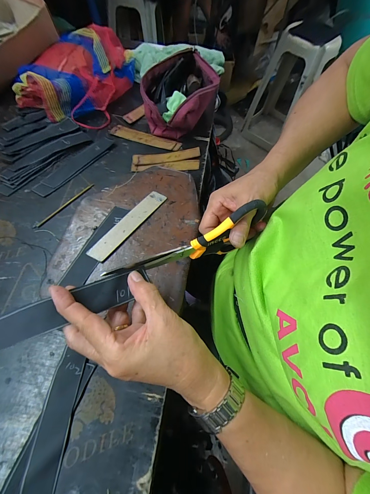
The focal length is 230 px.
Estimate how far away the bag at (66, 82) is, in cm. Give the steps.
Edges: (14, 80), (134, 80)
Actual size ≈ 24.9 cm
Size in pixels = 134 − 14 = 120 px
Distance = focal length × actual size / size in pixels = 230 × 24.9 / 120 = 47.7 cm
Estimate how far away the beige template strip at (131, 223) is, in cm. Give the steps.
Edges: (93, 258), (160, 194)
Actual size ≈ 13.0 cm
Size in pixels = √((160 − 93)² + (258 − 194)²) = 93 px
Distance = focal length × actual size / size in pixels = 230 × 13.0 / 93 = 32.2 cm
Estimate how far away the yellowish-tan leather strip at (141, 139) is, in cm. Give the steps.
Edges: (111, 128), (180, 148)
Actual size ≈ 13.6 cm
Size in pixels = √((180 − 111)² + (148 − 128)²) = 72 px
Distance = focal length × actual size / size in pixels = 230 × 13.6 / 72 = 43.4 cm
